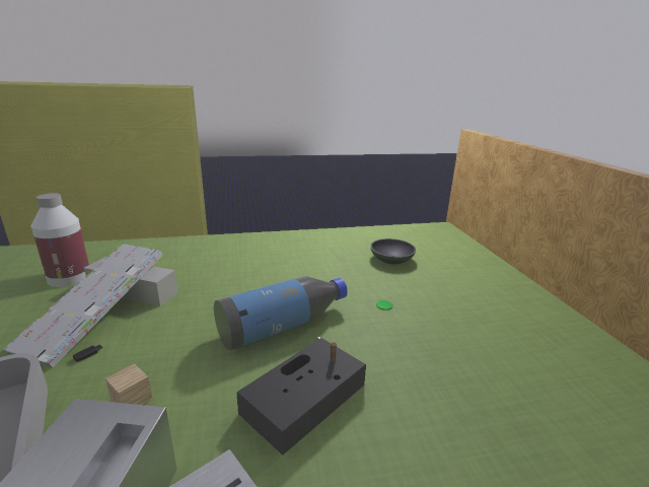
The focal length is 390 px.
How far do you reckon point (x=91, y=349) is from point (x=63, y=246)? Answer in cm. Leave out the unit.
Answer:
20.8
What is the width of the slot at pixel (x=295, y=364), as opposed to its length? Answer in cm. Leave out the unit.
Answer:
1.5
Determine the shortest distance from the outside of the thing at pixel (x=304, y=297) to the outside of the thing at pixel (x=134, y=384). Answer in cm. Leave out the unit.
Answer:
9.5
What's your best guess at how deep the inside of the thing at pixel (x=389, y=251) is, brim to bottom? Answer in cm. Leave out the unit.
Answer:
2.4
